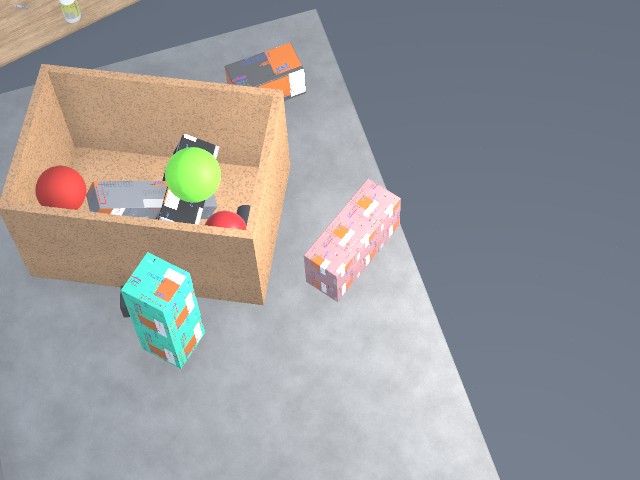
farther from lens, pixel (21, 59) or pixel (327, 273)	pixel (21, 59)
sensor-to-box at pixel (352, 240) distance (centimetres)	209
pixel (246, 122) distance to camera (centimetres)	214
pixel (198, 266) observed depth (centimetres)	205
